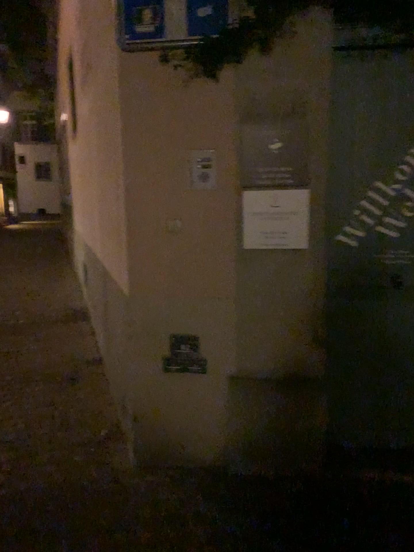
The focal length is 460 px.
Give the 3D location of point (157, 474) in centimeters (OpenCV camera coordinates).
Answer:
(-25, 104, 235)

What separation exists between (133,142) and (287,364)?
51.3 inches

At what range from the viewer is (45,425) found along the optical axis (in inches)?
114

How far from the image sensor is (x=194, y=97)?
6.98 feet

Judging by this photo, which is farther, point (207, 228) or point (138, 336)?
point (138, 336)

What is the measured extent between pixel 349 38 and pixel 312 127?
18.9 inches

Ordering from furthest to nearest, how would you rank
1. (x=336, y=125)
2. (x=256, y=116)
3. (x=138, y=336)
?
1. (x=138, y=336)
2. (x=336, y=125)
3. (x=256, y=116)

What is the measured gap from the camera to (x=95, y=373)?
3668mm

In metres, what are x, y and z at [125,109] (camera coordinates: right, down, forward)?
(-0.38, -0.75, 2.16)

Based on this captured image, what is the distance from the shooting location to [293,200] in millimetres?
2127

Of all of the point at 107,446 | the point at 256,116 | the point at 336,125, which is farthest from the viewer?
the point at 107,446

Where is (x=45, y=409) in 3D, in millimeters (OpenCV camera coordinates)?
(-1080, 938, 3094)

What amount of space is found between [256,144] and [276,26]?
508 mm

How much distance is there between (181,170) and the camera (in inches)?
86.3

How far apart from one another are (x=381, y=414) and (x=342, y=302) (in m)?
0.64

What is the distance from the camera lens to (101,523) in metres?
2.01

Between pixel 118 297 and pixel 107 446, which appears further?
pixel 107 446

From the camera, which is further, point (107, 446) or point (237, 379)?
point (107, 446)

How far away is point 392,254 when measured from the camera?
2.30m

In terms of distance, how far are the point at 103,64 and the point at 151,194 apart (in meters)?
0.70

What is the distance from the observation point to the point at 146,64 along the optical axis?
6.93ft

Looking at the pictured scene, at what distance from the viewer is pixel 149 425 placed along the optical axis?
243 centimetres

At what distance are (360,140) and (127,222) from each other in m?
1.20
